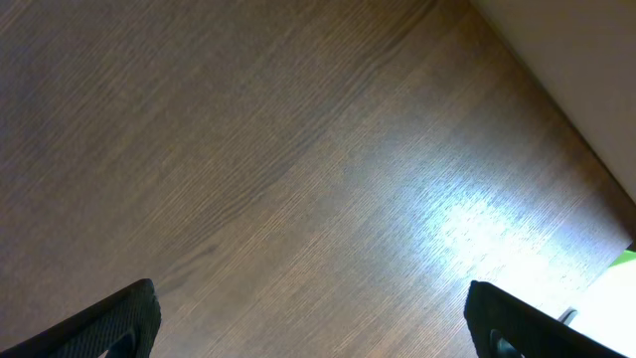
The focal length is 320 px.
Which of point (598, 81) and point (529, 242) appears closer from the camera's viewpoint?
point (598, 81)

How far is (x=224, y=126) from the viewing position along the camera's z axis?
324mm

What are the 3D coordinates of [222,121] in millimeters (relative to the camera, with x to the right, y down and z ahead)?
(-93, -56, 323)

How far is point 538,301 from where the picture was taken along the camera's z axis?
395mm

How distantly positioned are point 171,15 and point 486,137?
352 mm

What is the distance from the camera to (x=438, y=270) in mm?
374

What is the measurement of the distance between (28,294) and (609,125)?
1.997 ft

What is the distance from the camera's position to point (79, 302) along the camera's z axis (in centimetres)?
32.8

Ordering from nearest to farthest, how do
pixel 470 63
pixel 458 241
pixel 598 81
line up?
pixel 598 81 → pixel 470 63 → pixel 458 241

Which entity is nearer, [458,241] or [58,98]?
[58,98]

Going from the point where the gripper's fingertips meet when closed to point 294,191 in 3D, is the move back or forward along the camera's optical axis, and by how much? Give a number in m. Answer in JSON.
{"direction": "forward", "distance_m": 0.246}

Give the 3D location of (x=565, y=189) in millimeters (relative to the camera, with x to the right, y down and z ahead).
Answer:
(300, 14, 381)

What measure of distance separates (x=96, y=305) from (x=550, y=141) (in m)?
0.45

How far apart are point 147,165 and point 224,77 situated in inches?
4.58

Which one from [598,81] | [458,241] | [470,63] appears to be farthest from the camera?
[458,241]

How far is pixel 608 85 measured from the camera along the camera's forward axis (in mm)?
285

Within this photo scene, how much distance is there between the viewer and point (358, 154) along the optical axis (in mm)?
345

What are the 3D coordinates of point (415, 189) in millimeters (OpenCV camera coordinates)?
(112, 13, 358)

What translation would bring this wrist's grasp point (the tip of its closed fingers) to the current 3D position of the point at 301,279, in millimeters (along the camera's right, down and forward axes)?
(-15, 77, 260)

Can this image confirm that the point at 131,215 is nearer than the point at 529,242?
Yes

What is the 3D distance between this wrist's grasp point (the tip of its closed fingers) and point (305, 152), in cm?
25.1

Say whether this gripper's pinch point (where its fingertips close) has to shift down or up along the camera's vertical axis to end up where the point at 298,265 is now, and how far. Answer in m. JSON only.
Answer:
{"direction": "down", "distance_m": 0.060}

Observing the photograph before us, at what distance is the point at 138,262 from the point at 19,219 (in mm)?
118

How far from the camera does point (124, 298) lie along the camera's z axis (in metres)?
0.08

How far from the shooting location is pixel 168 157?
321mm

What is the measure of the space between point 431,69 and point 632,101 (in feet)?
0.56

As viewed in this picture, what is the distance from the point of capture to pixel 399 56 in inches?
13.29
